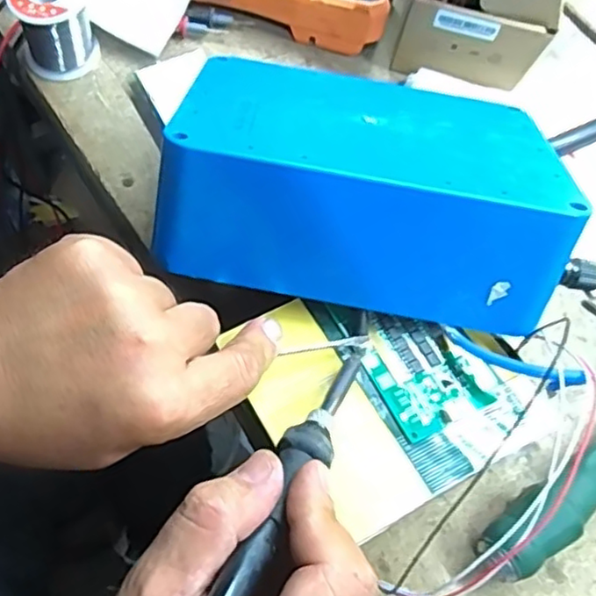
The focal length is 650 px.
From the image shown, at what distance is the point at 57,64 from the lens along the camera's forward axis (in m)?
0.448

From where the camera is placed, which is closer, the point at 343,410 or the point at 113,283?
the point at 113,283

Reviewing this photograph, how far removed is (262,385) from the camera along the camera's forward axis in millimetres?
324

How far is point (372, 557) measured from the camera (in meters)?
0.352

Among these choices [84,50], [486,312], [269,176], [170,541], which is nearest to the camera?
[170,541]

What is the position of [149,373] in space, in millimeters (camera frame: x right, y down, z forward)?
(-55, 28, 235)

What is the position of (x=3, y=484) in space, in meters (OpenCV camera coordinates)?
(-0.241, 0.153, 0.502)

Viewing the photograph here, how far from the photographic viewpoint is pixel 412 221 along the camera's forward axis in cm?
30.5

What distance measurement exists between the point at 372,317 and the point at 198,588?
165mm

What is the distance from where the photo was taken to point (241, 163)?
0.291m

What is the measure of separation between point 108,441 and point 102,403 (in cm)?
1.6

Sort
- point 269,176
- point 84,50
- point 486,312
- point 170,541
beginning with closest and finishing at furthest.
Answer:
point 170,541 < point 269,176 < point 486,312 < point 84,50

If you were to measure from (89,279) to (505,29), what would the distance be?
0.335 m

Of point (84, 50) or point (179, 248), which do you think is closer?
point (179, 248)

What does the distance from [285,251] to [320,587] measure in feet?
0.521

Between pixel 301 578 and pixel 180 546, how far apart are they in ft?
0.144

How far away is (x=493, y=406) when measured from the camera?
32.7 centimetres

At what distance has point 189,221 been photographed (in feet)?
1.023

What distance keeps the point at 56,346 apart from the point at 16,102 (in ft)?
3.217

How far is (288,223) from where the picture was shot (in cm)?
30.9

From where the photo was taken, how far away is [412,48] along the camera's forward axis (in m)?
0.465

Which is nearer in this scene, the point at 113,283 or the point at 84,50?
the point at 113,283

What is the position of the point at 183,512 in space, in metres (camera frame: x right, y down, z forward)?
(-0.041, 0.076, 0.226)
